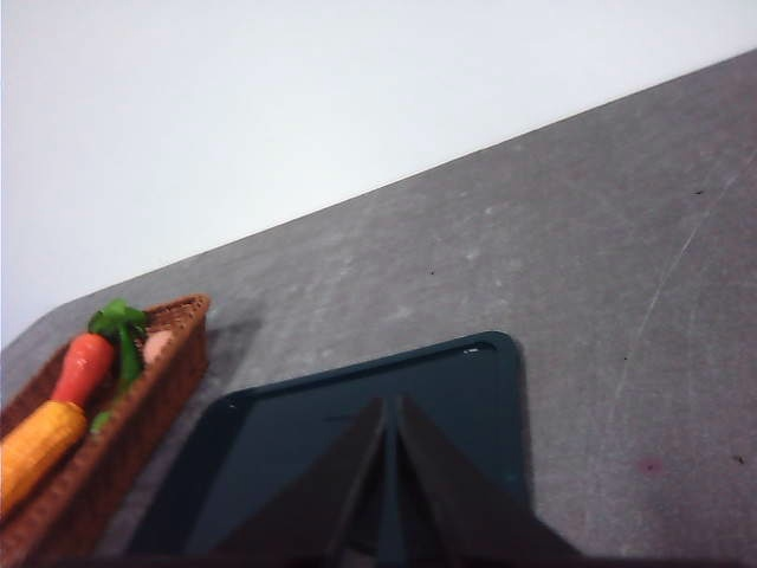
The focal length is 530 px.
How far to the side of the end effector does the brown wicker basket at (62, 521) lie? Write numbers in words. -> Left: twenty-one centimetres
How far to the side of the end effector does the yellow-orange corn lie? Write numbers in words. -> Left: twenty-nine centimetres
How far to the side of the end effector does the black tray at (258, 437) lie? Write numbers in words. -> Left: ten centimetres
